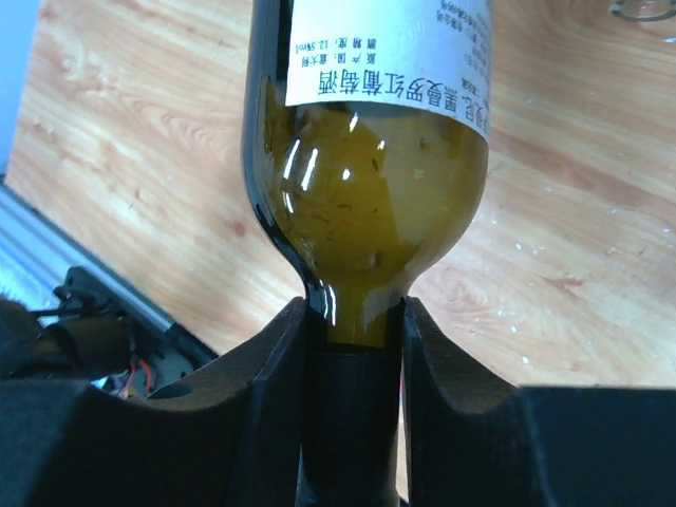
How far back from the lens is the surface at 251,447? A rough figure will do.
0.08 m
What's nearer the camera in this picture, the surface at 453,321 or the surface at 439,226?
The surface at 439,226
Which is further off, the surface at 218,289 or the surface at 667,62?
The surface at 218,289
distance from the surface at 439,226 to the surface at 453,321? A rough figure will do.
0.22 m
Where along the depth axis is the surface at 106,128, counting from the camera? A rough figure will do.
0.47 m
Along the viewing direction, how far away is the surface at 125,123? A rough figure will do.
0.46 m
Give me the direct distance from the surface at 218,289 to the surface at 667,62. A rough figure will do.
0.37 m
